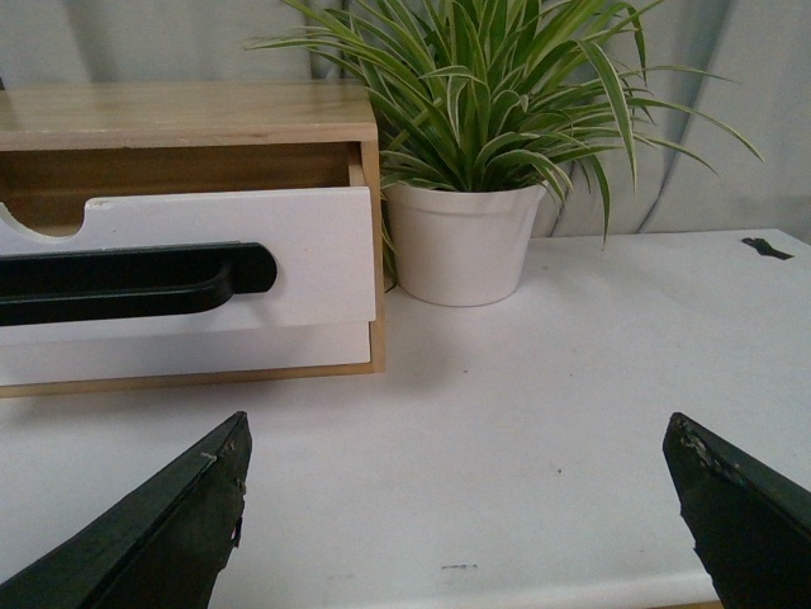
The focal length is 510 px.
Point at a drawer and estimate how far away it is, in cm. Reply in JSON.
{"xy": [303, 254], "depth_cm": 27.1}
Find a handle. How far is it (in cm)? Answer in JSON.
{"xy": [127, 283], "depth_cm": 25.9}
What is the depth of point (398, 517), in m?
0.317
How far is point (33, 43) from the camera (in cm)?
50.8
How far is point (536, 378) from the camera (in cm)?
43.9
